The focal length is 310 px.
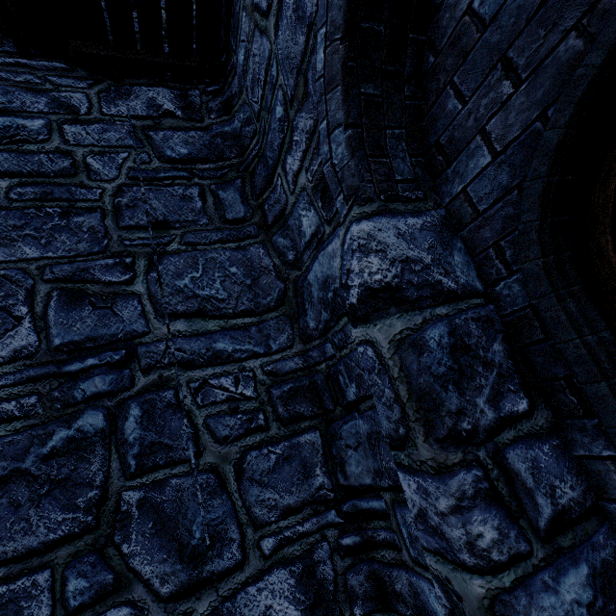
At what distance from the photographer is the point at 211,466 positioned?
2.41 metres

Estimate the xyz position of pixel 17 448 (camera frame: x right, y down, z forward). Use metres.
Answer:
(-1.98, 0.96, 2.10)

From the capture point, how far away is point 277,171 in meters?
3.02

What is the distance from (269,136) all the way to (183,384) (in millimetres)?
2485

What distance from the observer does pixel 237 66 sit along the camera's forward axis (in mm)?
3566

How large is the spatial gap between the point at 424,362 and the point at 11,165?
3.88m

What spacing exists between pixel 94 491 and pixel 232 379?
1185mm

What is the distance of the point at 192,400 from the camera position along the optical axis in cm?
255

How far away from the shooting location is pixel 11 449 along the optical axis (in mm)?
2088

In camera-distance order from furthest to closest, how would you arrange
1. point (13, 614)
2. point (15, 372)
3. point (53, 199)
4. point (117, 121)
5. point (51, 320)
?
point (117, 121), point (53, 199), point (51, 320), point (15, 372), point (13, 614)

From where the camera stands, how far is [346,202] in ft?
6.42

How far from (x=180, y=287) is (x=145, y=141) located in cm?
181

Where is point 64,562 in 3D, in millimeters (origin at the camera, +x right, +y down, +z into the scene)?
(-1557, 1624, 1965)

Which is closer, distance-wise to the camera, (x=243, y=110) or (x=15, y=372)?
(x=15, y=372)

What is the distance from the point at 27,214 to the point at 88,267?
0.71 m

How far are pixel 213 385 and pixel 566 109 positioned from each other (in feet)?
8.96

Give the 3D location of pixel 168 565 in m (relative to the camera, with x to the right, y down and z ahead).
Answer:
(-0.95, 1.77, 2.11)

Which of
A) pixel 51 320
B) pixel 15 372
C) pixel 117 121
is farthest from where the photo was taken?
pixel 117 121

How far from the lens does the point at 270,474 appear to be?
8.27ft

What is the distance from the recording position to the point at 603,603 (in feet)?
4.18

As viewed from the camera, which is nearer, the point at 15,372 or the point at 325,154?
the point at 325,154

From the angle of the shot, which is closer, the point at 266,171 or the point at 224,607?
the point at 224,607

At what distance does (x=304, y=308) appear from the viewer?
9.46 ft
